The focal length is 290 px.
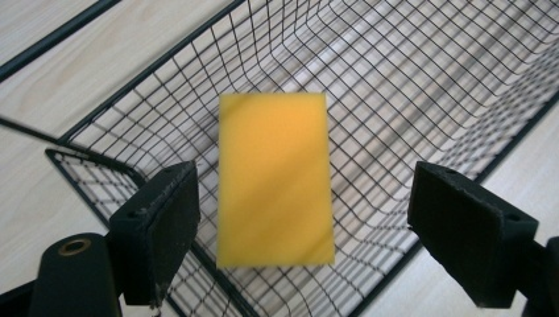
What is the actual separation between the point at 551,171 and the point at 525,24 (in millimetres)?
121

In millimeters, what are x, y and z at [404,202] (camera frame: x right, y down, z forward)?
(89, 31, 204)

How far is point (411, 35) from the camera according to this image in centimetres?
23.0

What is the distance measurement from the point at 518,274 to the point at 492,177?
177mm

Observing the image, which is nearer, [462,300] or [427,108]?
[462,300]

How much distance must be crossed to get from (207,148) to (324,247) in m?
0.107

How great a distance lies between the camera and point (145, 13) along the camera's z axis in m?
0.231

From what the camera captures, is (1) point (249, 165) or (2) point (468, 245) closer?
(2) point (468, 245)

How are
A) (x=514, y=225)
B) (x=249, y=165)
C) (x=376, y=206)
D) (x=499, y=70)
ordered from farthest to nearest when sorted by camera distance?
(x=499, y=70)
(x=376, y=206)
(x=249, y=165)
(x=514, y=225)

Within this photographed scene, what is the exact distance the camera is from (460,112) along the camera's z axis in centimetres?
21.8

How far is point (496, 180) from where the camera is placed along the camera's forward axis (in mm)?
208

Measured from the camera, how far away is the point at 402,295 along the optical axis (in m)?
0.192

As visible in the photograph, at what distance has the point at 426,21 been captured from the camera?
0.232 metres

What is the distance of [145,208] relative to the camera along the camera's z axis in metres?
0.067

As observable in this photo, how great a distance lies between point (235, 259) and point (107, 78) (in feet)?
0.560

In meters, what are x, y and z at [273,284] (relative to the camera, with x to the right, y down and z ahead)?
(-0.004, 0.084, 0.192)

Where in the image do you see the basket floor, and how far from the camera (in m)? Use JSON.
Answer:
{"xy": [423, 86], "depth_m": 0.222}

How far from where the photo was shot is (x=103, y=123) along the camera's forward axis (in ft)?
0.696

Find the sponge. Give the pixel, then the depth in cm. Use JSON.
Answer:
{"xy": [273, 180], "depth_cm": 17.3}
